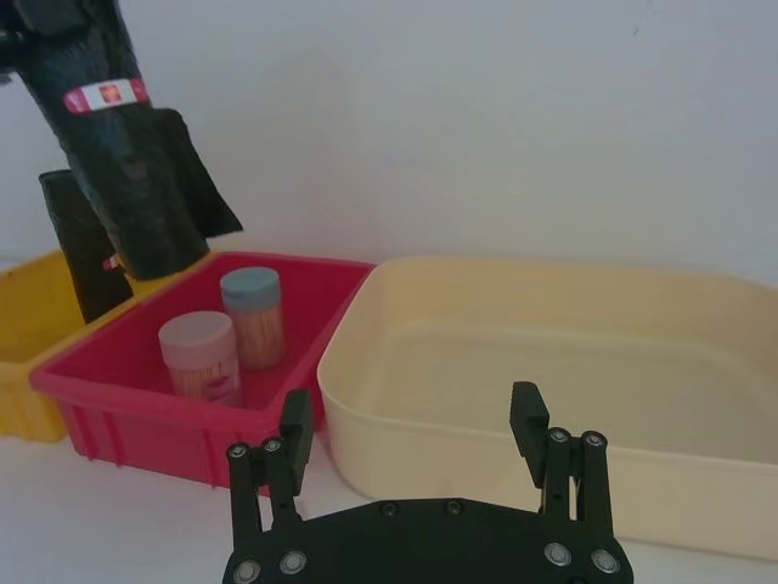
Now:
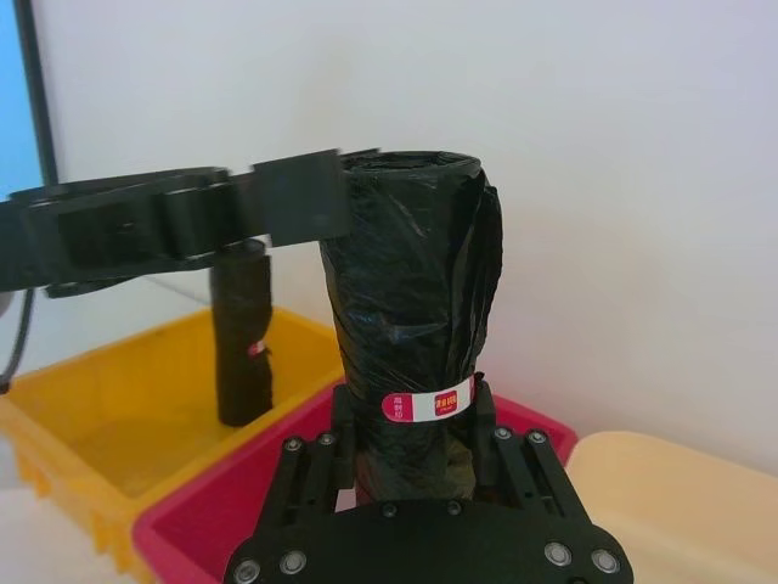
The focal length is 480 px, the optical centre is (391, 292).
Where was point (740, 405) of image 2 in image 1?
[483, 224]
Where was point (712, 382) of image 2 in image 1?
[464, 212]
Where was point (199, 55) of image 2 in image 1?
out of view
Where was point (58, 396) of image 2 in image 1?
out of view
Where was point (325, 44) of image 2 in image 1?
out of view
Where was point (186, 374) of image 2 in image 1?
[48, 308]
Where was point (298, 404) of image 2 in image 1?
[154, 291]
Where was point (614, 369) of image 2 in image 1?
[401, 222]
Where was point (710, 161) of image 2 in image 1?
[420, 49]
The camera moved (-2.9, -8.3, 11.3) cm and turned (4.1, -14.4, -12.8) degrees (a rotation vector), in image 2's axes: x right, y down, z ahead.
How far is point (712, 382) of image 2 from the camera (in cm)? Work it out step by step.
Match in image 1: (464, 212)
Lens distortion: small
Corrected for the turn = (464, 212) rotated by (-4.1, 14.4, 12.8) degrees = (607, 275)
Disparity in y = 275 − 382 = -107 px
Pixels from centre = 275 − 292 = -17 px
Depth = (focal length × move down − pixels from centre × move ahead) / disparity = (480 × (-8.3) − (-17) × 11.3) / (-107) = (-3984 − (-192.1)) / (-107) = -3791.9 / (-107) = 35.4 cm
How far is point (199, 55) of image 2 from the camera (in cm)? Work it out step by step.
Match in image 1: out of view, so can't triangulate
Depth ≈ 48.7 cm
